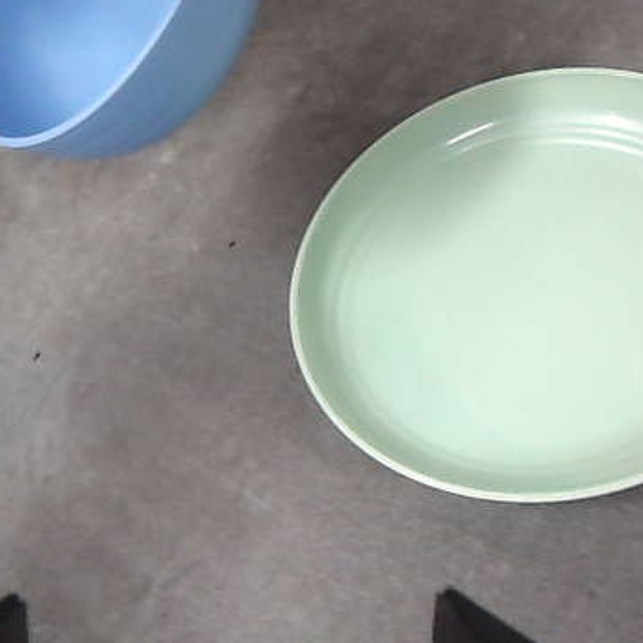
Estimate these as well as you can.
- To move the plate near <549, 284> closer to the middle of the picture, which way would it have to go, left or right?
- left
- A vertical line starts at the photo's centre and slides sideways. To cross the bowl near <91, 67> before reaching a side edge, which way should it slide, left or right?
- left
